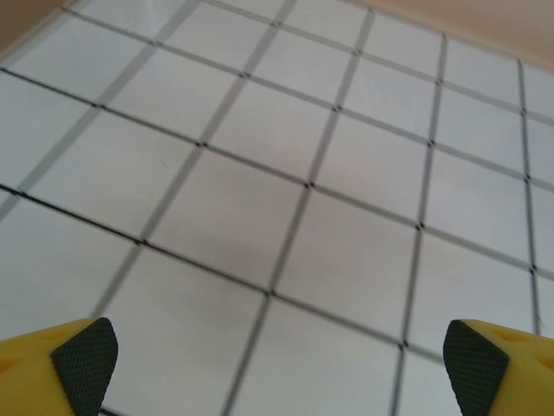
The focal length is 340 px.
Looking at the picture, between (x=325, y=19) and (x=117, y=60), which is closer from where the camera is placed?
(x=117, y=60)

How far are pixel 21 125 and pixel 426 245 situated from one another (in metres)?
0.350

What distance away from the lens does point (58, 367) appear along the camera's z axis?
0.071 metres

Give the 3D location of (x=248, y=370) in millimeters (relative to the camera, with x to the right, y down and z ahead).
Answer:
(-17, 101, 216)

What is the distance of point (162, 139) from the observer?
29.4 cm

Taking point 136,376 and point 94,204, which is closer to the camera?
point 136,376

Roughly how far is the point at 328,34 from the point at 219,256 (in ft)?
1.003

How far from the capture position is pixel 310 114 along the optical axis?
33.4 centimetres

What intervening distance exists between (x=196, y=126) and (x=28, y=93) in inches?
5.90

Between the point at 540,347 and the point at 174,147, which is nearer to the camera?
the point at 540,347

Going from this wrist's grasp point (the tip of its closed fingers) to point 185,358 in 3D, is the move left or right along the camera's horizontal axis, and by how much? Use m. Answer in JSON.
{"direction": "left", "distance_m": 0.058}

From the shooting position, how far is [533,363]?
0.215ft

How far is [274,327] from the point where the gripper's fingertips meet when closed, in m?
0.145

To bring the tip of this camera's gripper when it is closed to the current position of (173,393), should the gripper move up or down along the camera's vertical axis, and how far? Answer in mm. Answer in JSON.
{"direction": "down", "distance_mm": 76}

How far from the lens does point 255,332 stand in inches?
8.97

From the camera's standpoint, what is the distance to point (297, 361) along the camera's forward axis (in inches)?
8.75

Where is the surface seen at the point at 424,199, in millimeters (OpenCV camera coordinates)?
(133, -9, 303)

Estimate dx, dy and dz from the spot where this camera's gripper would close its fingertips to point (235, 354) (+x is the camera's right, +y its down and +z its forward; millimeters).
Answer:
(-27, 59, 125)

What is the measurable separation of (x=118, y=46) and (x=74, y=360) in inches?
13.91

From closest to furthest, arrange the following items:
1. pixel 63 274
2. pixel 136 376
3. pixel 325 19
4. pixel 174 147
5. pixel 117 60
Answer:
pixel 136 376 → pixel 63 274 → pixel 174 147 → pixel 117 60 → pixel 325 19

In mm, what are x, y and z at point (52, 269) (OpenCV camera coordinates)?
(-150, 40, 228)

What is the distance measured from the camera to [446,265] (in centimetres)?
27.3

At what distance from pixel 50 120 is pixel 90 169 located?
6.4 centimetres

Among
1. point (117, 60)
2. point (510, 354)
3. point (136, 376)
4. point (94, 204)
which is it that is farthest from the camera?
point (117, 60)

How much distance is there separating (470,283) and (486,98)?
237 millimetres

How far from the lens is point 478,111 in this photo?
1.227ft

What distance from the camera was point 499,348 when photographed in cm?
7.1
